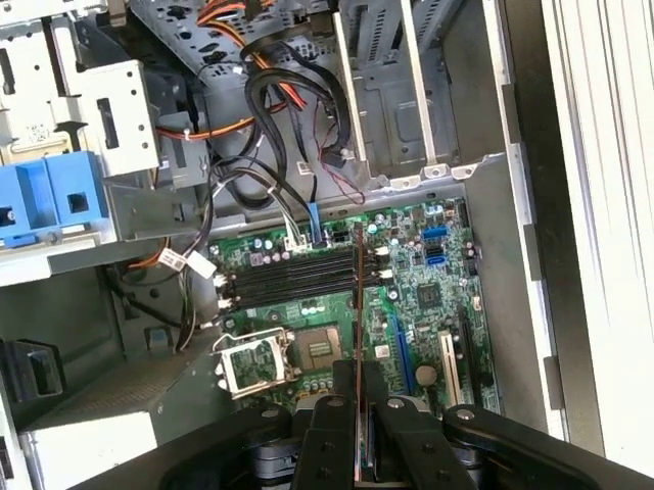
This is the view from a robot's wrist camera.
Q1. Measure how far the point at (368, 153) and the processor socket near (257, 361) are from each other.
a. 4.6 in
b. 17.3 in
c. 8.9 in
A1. c

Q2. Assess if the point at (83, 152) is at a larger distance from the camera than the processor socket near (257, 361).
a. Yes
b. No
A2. b

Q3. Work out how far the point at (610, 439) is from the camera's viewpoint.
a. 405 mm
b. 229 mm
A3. b

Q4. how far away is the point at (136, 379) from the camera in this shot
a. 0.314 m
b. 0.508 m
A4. a

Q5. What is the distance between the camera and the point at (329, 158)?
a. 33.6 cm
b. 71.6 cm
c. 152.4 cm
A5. a

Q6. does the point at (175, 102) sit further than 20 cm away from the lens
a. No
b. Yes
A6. b

